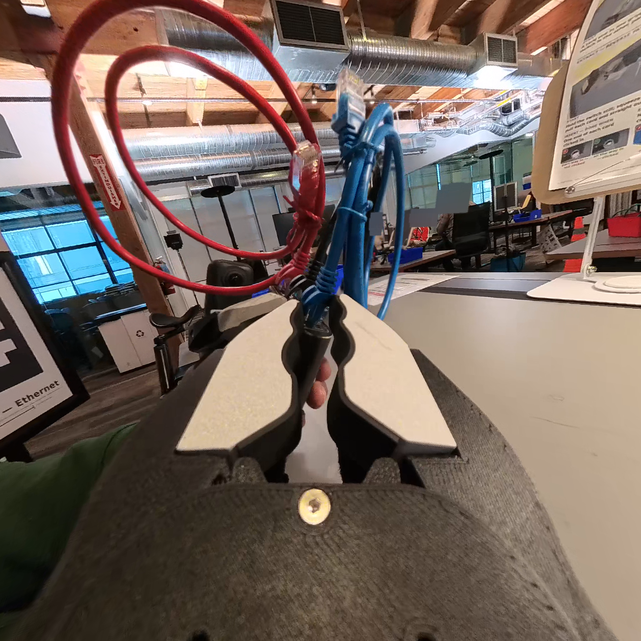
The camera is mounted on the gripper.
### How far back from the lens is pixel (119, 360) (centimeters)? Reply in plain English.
The distance from the camera to pixel (119, 360) is 338.8 cm.

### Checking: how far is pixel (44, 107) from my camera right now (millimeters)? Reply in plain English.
Along the camera's viewing axis, pixel (44, 107) is 3094 mm out.

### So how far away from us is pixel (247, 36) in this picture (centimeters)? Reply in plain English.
The range from the camera to pixel (247, 36) is 10.5 cm.

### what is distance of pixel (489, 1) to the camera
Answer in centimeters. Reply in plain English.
Relative to the camera, pixel (489, 1) sits at a depth of 345.6 cm.

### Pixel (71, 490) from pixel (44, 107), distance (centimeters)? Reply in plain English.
From pixel (71, 490) to pixel (44, 107) it is 488.4 cm.

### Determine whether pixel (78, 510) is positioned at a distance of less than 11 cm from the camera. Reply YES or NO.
NO

